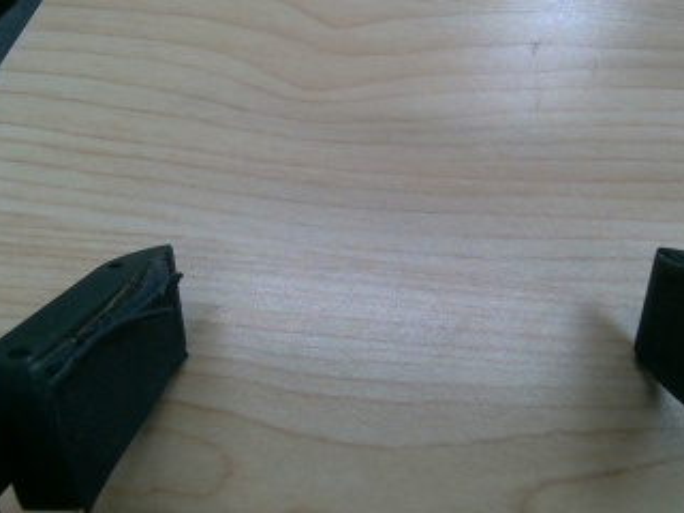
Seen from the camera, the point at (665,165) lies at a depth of 11.1 centimetres.
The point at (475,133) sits 11.8 centimetres from the camera.
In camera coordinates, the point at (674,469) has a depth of 8.4 centimetres.
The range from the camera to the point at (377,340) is 9.7 centimetres.
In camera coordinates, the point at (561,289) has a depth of 9.9 centimetres.
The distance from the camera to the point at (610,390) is 9.0 centimetres.
